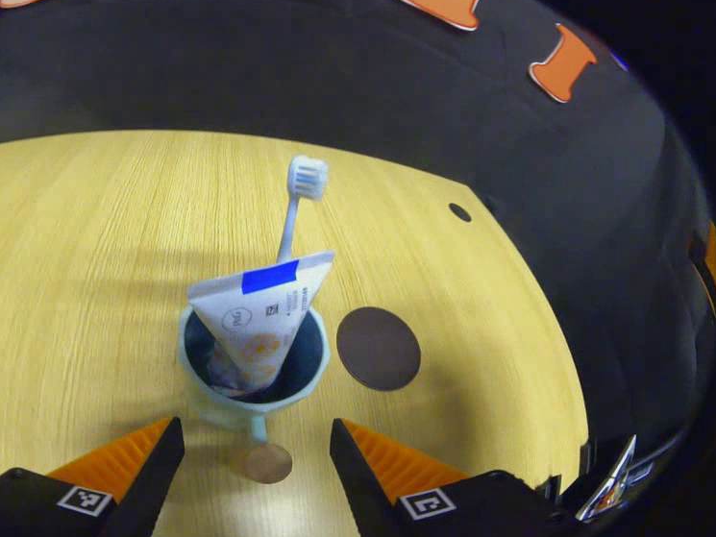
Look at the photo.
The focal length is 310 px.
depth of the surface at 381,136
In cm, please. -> 53 cm.
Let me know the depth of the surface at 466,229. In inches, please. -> 22 in.
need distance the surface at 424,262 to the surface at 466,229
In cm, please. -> 20 cm.
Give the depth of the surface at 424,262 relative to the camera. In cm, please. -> 43 cm.
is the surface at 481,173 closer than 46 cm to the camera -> No.
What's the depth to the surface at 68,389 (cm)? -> 14 cm.
